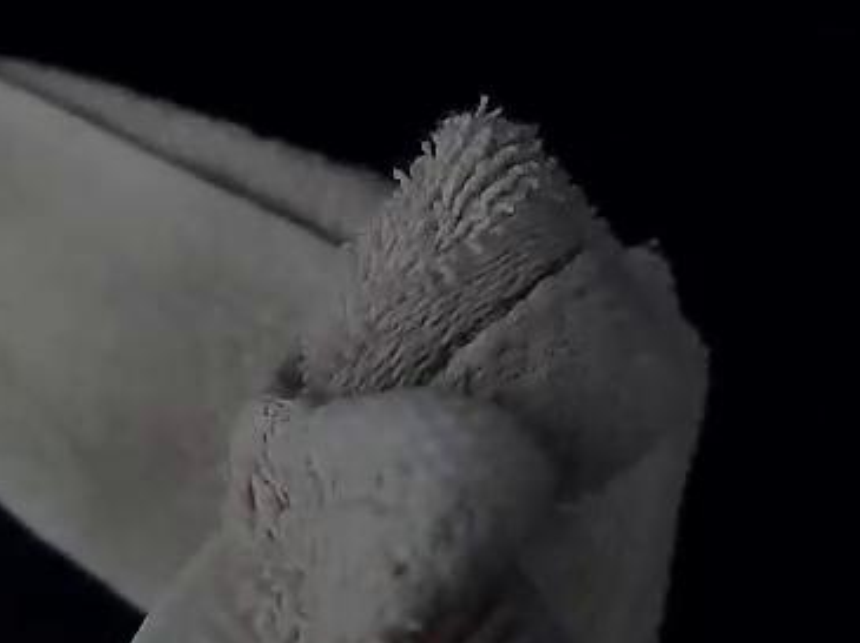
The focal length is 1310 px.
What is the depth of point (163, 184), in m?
0.274
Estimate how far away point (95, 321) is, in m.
0.277
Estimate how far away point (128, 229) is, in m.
0.277
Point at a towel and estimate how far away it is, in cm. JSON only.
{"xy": [62, 267], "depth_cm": 28.4}
